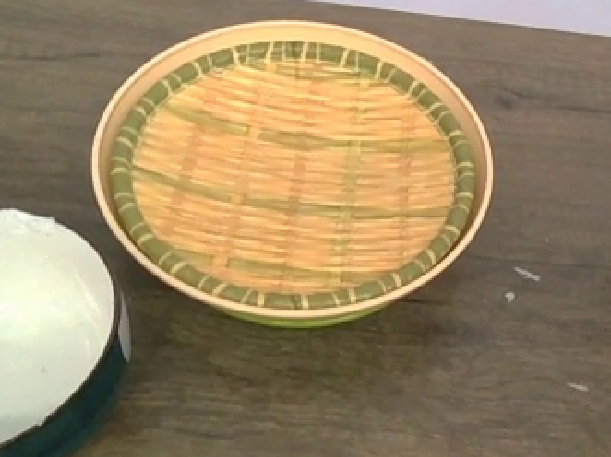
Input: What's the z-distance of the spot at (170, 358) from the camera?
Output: 345 mm
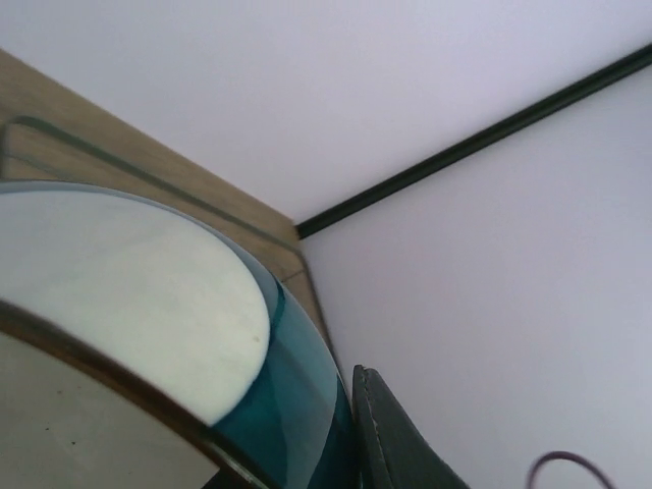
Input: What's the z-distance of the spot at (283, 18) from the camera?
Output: 474 mm
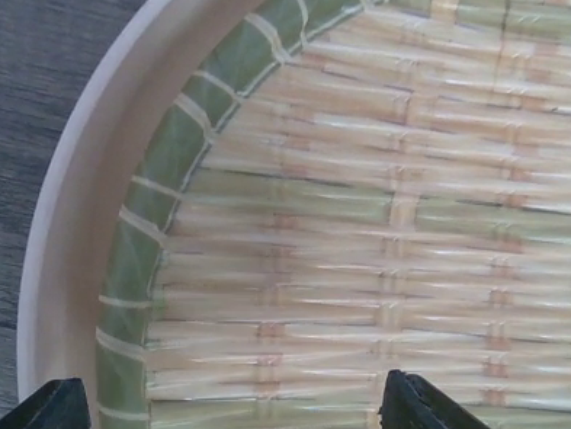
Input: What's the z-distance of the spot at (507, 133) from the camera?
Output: 123 mm
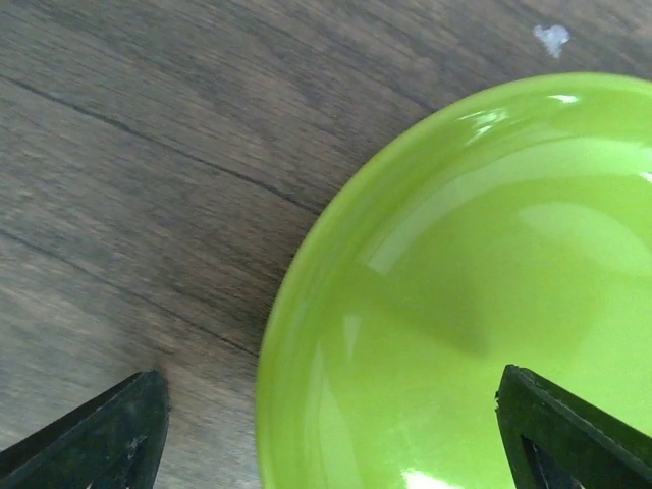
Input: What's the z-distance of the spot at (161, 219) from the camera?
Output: 93 mm
